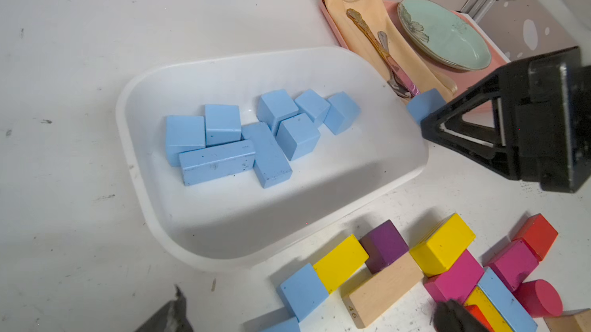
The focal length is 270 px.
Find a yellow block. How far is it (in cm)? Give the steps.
Position in the image: (344, 261)
Opposite edges: (321, 280), (362, 246)
Size in the image = √((362 − 321)² + (280 − 246)²) = 53 px
True size ≈ 4.7 cm
Depth = focal length × true size / size in the image = 270 × 4.7 / 53 = 23.9 cm
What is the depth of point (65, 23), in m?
0.283
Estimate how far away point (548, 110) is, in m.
0.134
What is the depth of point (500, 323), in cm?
24.0
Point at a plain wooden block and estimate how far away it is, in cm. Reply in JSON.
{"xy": [367, 302], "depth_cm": 21.3}
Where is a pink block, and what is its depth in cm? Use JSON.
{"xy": [452, 285], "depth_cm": 24.3}
